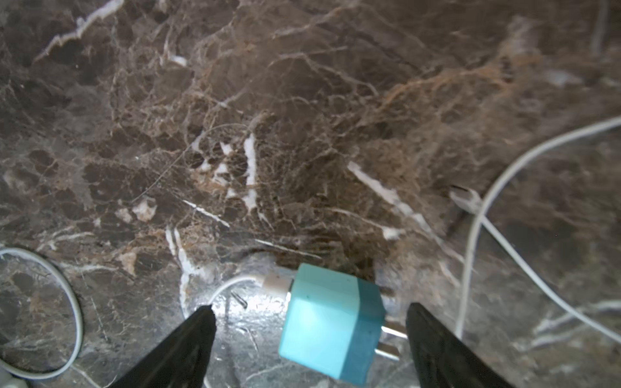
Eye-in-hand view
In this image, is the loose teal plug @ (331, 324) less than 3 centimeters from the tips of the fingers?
yes
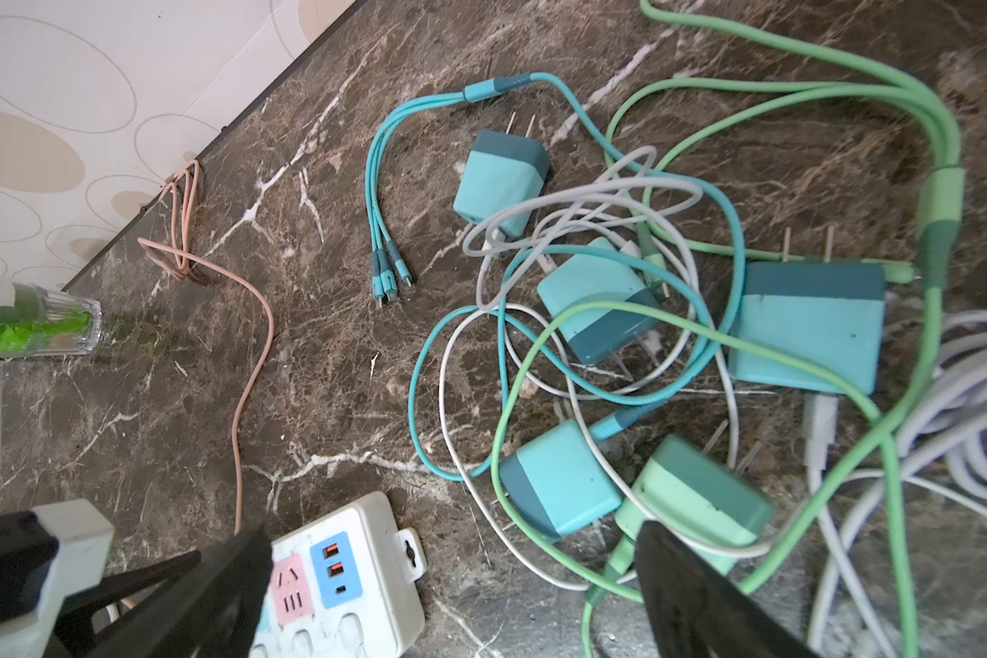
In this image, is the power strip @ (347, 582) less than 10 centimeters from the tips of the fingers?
no
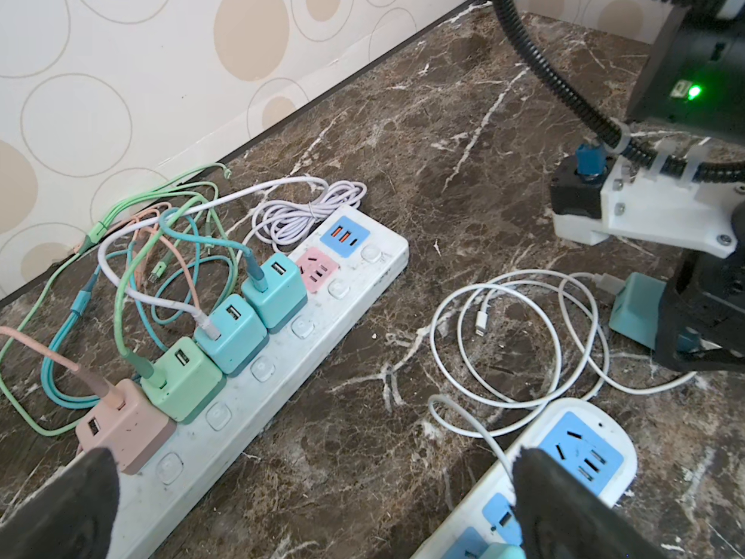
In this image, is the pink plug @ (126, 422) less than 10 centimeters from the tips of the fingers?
no
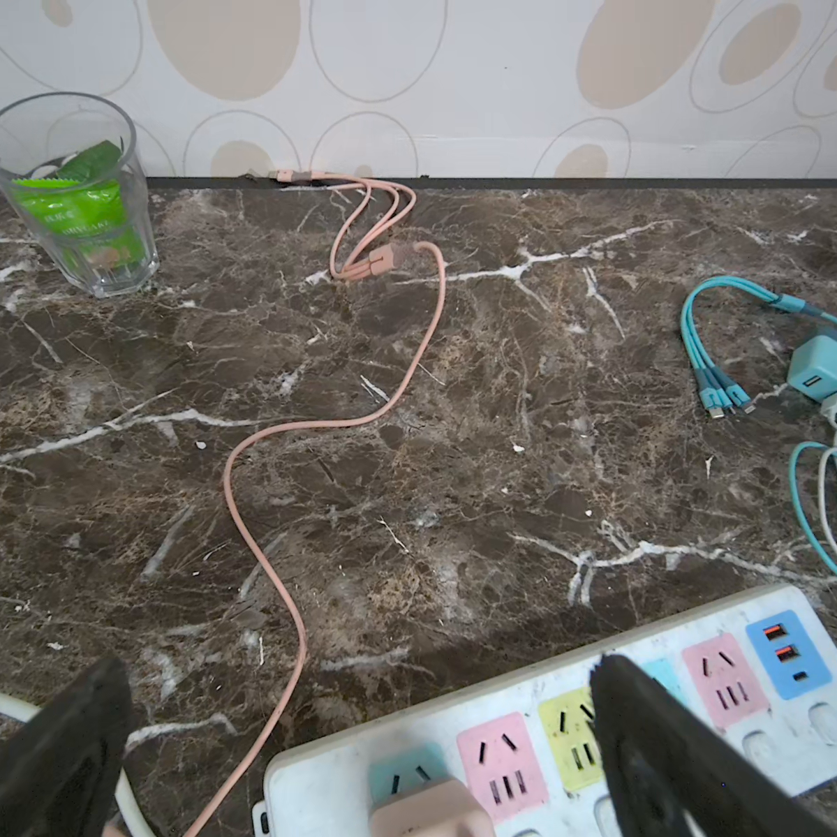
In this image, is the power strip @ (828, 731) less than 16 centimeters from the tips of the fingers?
no
